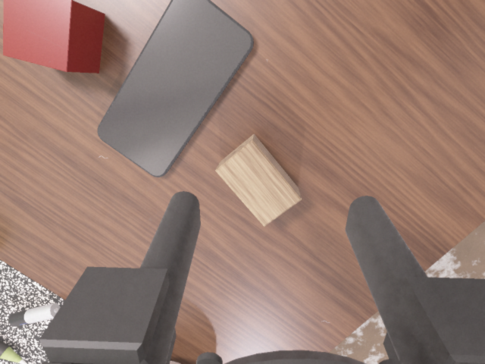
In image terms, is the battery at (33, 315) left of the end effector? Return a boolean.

True

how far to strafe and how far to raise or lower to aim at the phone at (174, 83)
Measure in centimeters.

7.2cm left, 2.8cm up.

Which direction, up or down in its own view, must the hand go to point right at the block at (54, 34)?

Up.

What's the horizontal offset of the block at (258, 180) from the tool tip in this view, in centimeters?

0.4cm left.

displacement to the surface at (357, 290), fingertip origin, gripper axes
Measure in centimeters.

9.3cm right, 15.7cm down, 11.1cm forward.

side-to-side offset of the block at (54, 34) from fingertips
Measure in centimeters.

14.2cm left.

